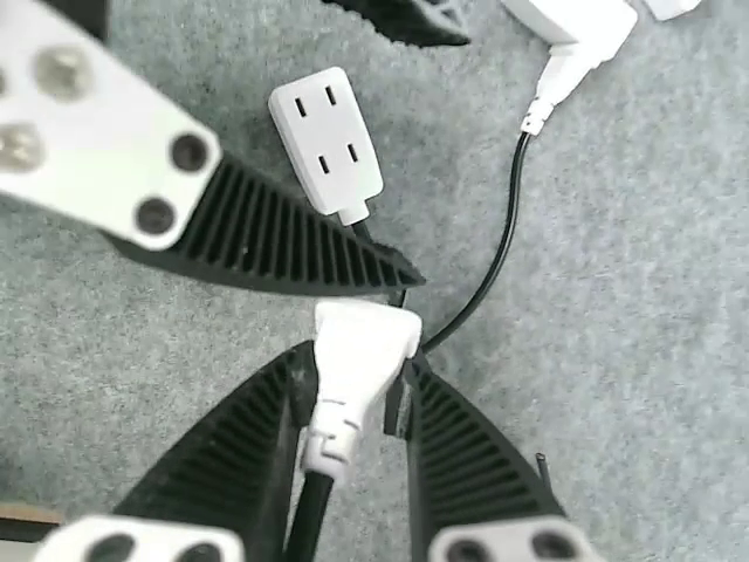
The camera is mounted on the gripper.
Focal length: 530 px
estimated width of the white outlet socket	3.1 centimetres
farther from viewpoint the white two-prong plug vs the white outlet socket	The white outlet socket
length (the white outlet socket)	5.7 centimetres
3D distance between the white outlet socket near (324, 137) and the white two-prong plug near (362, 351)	10.8 centimetres
